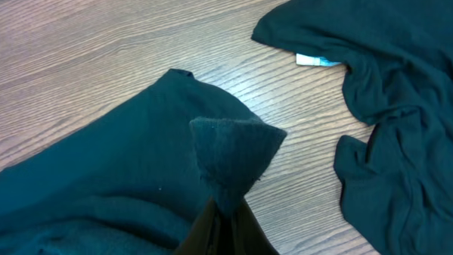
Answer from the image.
1. Which side edge, right or left, could the fabric near x=386, y=27 reach with the shorter sideways trip?
Right.
2. Pushing the fabric near x=386, y=27 leftward: does that bring it nearer the image centre?
Yes.
